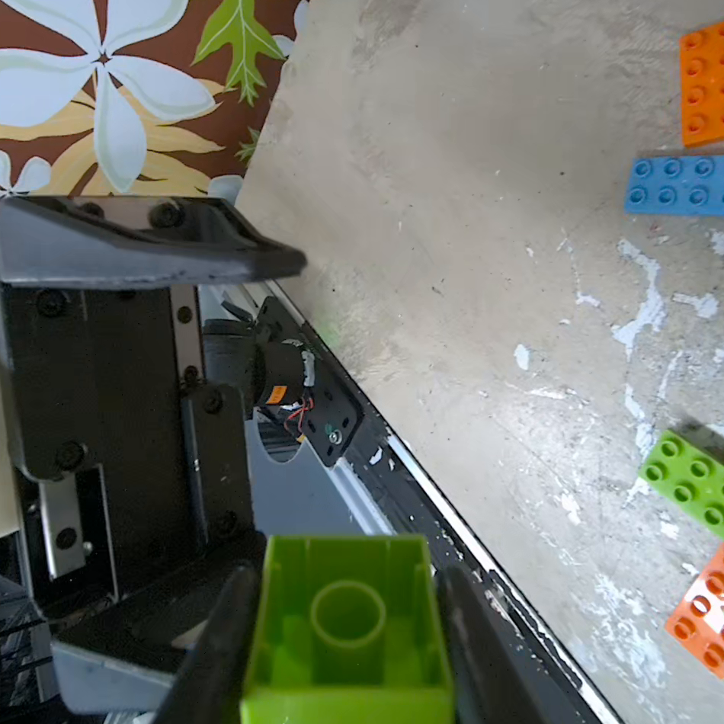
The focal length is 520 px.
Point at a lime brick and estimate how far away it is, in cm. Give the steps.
Pixel: (346, 644)
Endpoints: (247, 650), (447, 650)
Apparent size = 447 − 247 = 200 px
Physical size ≈ 3.0 cm
Distance = focal length × physical size ÷ apparent size = 520 × 3.0 ÷ 200 = 7.8 cm
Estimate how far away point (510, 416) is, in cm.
38.5
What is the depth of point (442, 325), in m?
0.437
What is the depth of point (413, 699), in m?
0.071
